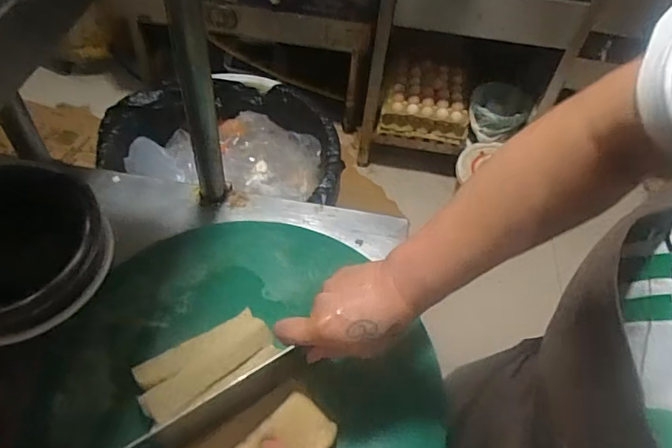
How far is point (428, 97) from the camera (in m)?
1.727
